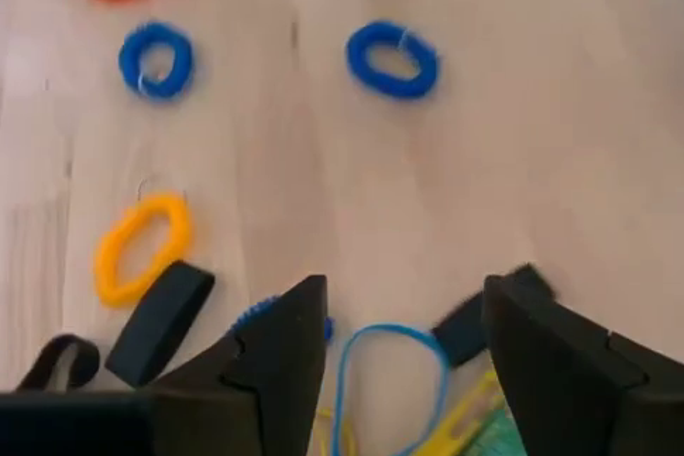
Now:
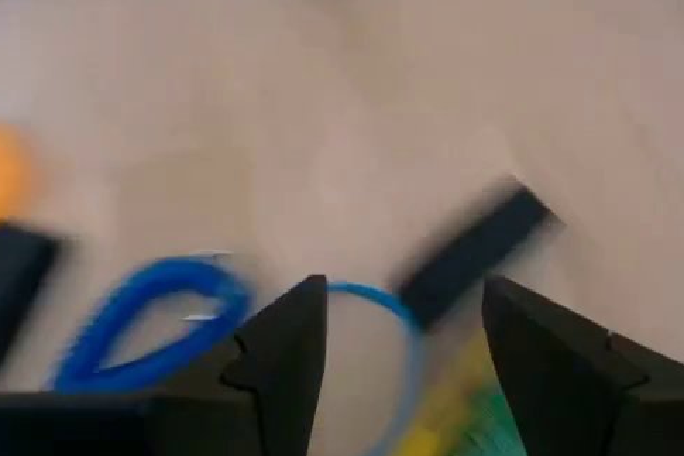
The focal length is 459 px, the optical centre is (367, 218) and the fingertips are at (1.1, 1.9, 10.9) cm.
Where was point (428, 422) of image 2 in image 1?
[450, 431]
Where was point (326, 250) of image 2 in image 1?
[389, 302]
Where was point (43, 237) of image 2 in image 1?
[205, 274]
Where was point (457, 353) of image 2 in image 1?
[475, 381]
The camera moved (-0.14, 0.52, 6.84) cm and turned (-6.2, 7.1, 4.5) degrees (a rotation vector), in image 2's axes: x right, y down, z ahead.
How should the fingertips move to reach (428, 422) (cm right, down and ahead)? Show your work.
In image 1: (450, 431)
Lens distortion: small
With the camera's turn undone = (450, 431) rotated by (6.2, -7.1, -4.5) degrees = (404, 366)
Parallax in y = 366 − 422 = -56 px
Pixels from centre = 366 − 218 = 148 px
Depth = (focal length × move down − pixels from centre × move ahead) ÷ parallax = (459 × 0.52 − 148 × 6.84) ÷ (-56) = (238.68 − 1012.32) ÷ (-56) = -773.64 ÷ (-56) = 13.8 cm
Right of the camera = (x − centre x) × depth ÷ focal length = (428 − 367) × 13.8 ÷ 459 = 1.8 cm
Down from the camera = (y − centre y) × depth ÷ focal length = (422 − 218) × 13.8 ÷ 459 = 6.1 cm
Offset = (right, down, depth) − fingertips = (1.8, 6.1, 13.8) − (1.1, 1.9, 10.9) = (0.7, 4.2, 2.9) cm
Would closing now pinch that exact spot? no
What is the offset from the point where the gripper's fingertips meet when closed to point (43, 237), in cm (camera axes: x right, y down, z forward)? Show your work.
In image 1: (205, 274)
Lens distortion: small
With the camera's turn undone = (205, 274) rotated by (6.2, -7.1, -4.5) degrees = (143, 241)
Parallax in x = 143 − 43 = 100 px
Pixels from centre = 143 − 367 = -224 px
Depth = (focal length × move right − pixels from centre × move ahead) ÷ parallax = (459 × (-0.14) − (-224) × 6.84) ÷ 100 = (-64.26 − (-1532.16)) ÷ 100 = 1467.9 ÷ 100 = 14.7 cm
Right of the camera = (x − centre x) × depth ÷ focal length = (43 − 367) × 14.7 ÷ 459 = -10.4 cm
Down from the camera = (y − centre y) × depth ÷ focal length = (237 − 218) × 14.7 ÷ 459 = 0.6 cm
Offset = (right, down, depth) − fingertips = (-10.4, 0.6, 14.7) − (1.1, 1.9, 10.9) = (-11.5, -1.3, 3.8) cm
Would closing now pinch that exact spot? no
